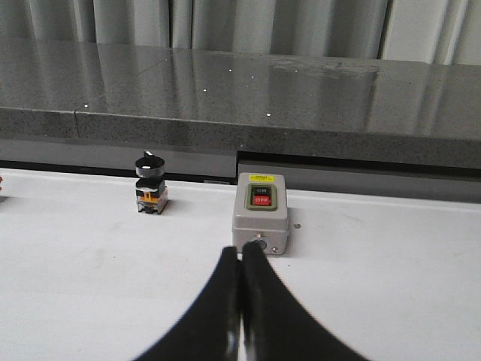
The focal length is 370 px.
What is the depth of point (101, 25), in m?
1.063
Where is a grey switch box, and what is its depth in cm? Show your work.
Location: (261, 218)
Endpoints: (234, 212), (287, 215)
Apparent size = √((287 - 234)² + (215 - 212)²) = 53 px
Real size ≈ 5.5 cm
Depth = focal length · real size / apparent size = 370 · 5.5 / 53 = 38.4 cm
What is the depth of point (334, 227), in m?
0.454
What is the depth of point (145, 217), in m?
0.454
